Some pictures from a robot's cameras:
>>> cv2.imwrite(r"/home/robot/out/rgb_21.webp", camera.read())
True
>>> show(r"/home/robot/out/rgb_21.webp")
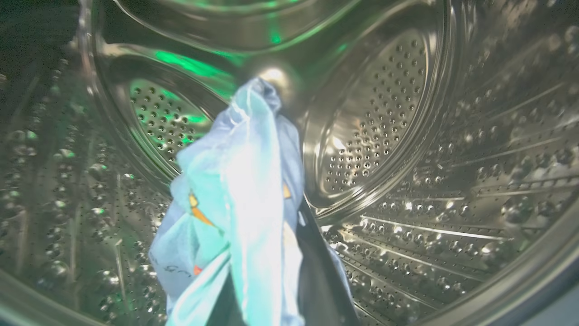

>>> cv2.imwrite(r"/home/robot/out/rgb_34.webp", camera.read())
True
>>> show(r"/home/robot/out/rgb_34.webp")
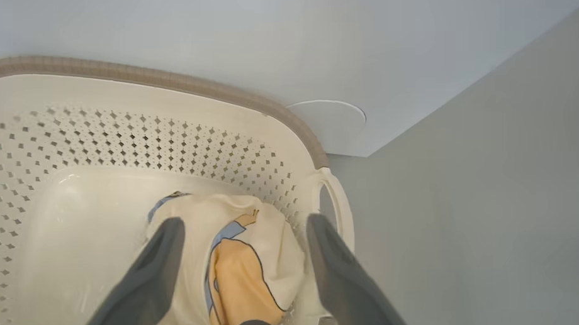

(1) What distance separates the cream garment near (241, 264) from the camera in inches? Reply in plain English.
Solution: Roughly 9.1 inches from the viewpoint.
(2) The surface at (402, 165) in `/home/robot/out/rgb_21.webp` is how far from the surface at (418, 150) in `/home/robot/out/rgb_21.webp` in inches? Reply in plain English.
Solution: Straight line: 1.3 inches.
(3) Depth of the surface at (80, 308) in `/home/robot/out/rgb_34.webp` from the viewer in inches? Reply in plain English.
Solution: Close to 10.8 inches.
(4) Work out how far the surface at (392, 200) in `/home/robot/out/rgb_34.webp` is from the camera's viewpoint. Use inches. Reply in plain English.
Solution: 16.9 inches, roughly.
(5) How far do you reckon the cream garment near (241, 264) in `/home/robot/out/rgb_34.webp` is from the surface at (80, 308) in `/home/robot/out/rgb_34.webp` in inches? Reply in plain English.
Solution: 7.2 inches
